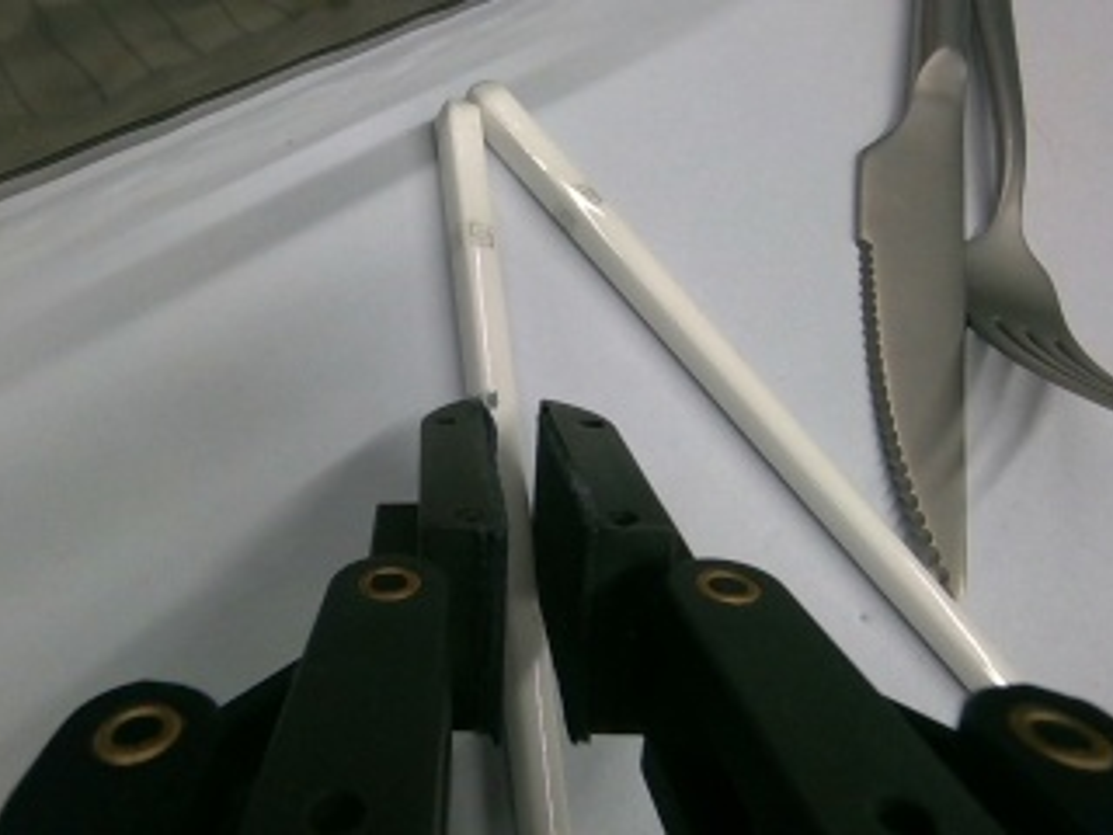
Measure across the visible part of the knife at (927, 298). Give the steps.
Real span ≈ 2.0 cm
Edge pixels: (863, 298), (964, 299)
Apparent span = √((964 − 863)² + (299 − 298)²) = 101 px
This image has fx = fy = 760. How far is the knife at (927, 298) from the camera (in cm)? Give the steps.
Distance = focal length × real span ÷ apparent span = 760 × 2.0 ÷ 101 = 15.0 cm
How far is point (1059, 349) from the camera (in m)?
0.145
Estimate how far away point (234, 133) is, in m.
0.140
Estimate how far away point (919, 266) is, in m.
0.148
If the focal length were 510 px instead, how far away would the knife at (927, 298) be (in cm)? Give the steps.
Distance = focal length × real span ÷ apparent span = 510 × 2.0 ÷ 101 = 10.1 cm
